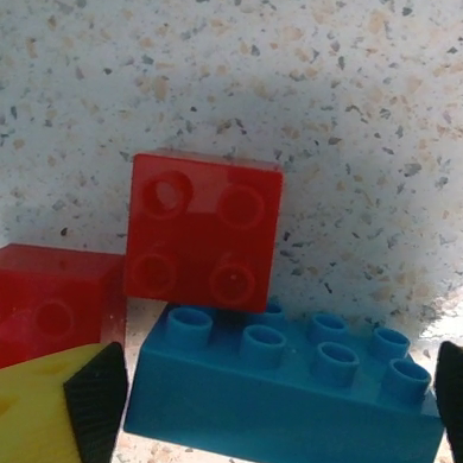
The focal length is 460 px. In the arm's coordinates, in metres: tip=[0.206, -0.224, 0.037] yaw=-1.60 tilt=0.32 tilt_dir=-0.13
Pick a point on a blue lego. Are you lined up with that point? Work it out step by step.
Blue lego: at (287, 385)
Going straight down, the gripper lands at: (281, 369)
Offset right in the picture ~ 0.002 m
Offset up in the picture ~ -0.002 m
Picture right, in the arm's axes = (cos(yaw), sin(yaw)) = (cos(-1.60), sin(-1.60)) = (-0.029, -1.000)
Picture up, in the arm's axes = (-sin(yaw), cos(yaw)) = (1.000, -0.029)
Move = offset right * picture right + offset up * picture up = 0.002 * (-0.029, -1.000) + (-0.002) * (1.000, -0.029) = (-0.002, -0.002) m
New position = tip + move = (0.206, -0.224) + (-0.002, -0.002) = (0.204, -0.226) m
Distance to move = sqrt((-0.002)**2 + (-0.002)**2) = 0.003 m
Lined up (within 0.02 m)? 0.003 < 0.02, so yes
